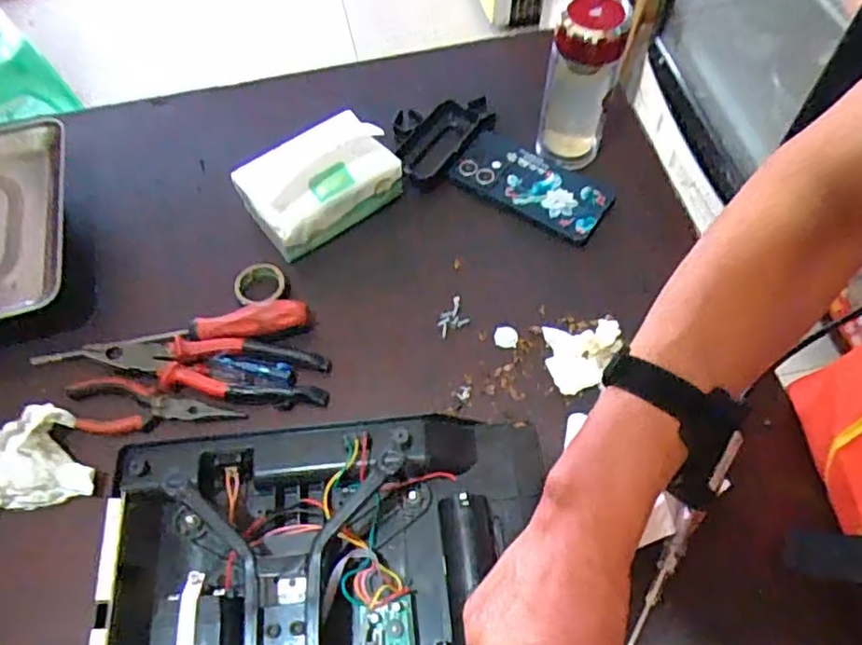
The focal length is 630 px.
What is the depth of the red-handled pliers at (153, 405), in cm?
54.5
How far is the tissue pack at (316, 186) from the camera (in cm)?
62.3
